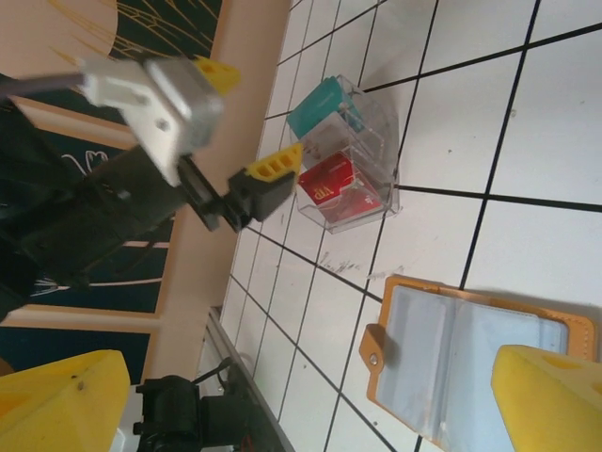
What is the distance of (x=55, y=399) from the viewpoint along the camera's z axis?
2.70 inches

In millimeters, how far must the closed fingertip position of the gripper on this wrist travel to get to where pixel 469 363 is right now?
171

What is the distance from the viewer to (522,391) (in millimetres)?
81

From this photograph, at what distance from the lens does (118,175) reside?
0.840 ft

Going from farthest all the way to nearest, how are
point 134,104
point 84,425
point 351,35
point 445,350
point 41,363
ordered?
point 41,363 → point 351,35 → point 445,350 → point 134,104 → point 84,425

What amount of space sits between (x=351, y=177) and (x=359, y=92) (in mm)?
86

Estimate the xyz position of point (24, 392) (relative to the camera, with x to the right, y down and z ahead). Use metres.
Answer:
(-0.053, 0.031, 0.070)

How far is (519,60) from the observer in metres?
0.242

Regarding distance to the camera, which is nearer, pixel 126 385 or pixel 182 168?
pixel 126 385

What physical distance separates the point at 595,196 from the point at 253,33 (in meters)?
0.692

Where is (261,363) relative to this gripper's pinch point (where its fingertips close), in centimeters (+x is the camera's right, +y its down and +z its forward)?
(-5.8, 15.3, 42.7)

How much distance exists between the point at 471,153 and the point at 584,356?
14.4 cm

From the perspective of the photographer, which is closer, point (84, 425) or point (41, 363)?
point (84, 425)

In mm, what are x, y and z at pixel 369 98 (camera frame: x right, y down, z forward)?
(67, -128, 362)

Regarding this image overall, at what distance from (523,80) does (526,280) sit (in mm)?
128

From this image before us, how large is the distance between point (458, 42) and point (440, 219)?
0.470ft

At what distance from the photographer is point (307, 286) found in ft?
1.451

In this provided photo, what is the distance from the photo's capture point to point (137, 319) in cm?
73.5

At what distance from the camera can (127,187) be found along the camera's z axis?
0.837ft

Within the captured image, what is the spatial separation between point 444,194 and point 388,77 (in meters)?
0.154

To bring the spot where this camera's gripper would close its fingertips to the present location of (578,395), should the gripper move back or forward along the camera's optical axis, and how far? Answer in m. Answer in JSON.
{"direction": "back", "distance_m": 0.028}

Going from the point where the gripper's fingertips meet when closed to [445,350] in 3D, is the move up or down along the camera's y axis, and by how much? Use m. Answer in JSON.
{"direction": "down", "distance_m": 0.043}

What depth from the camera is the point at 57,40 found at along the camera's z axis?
2.000 ft

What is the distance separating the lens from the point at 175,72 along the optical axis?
0.205 m

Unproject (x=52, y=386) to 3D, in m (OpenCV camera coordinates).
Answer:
(-0.048, 0.030, 0.071)

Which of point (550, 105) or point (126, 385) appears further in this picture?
point (550, 105)

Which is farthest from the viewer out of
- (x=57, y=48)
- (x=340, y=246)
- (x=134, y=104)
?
(x=57, y=48)
